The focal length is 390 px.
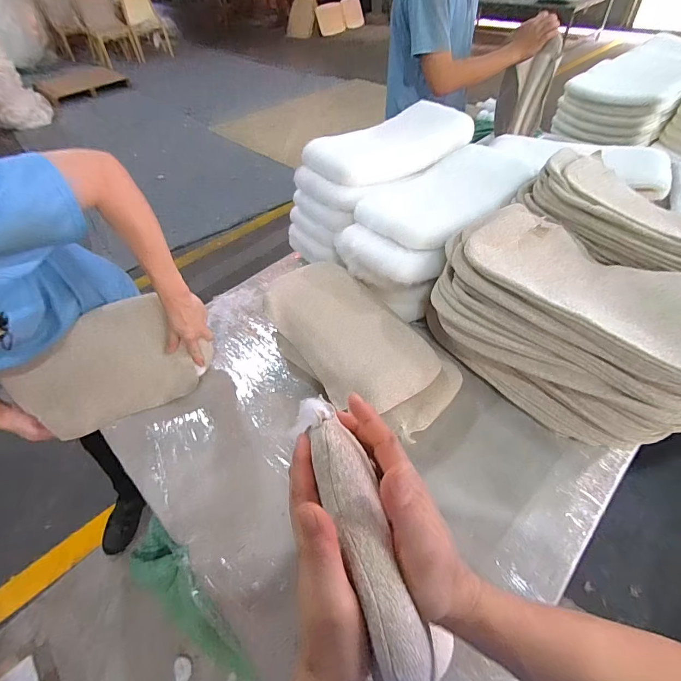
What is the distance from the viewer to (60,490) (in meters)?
1.548

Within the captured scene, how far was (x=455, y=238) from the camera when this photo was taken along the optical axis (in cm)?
80.9

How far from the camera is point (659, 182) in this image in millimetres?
1013

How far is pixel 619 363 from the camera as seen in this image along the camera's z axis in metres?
0.603

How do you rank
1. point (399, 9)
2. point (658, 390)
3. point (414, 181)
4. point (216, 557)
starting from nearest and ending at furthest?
1. point (658, 390)
2. point (216, 557)
3. point (414, 181)
4. point (399, 9)

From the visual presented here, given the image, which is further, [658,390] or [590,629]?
[658,390]

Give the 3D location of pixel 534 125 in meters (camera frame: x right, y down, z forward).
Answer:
(0.673, -0.745, 1.366)

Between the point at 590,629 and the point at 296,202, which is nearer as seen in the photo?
the point at 590,629

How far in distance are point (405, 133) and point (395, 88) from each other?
45.7cm

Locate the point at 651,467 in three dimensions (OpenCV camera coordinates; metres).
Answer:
(1.157, 0.471, 1.463)

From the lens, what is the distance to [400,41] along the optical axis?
4.139ft

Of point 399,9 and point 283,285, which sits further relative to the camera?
point 399,9

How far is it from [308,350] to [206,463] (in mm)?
309

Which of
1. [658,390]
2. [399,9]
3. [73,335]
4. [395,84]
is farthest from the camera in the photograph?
[395,84]

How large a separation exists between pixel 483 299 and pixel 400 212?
1.002ft

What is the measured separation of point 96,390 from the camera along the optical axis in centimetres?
89.7

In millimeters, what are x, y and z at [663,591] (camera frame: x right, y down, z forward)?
(1025, 795, 1249)

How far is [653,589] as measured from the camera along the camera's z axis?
4.129ft

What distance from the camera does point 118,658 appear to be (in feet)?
4.023

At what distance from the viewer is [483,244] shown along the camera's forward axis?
0.765 metres

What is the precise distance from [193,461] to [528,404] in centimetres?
68.4

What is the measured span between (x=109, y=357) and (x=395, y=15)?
130.8cm

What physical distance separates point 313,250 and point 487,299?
20.71 inches
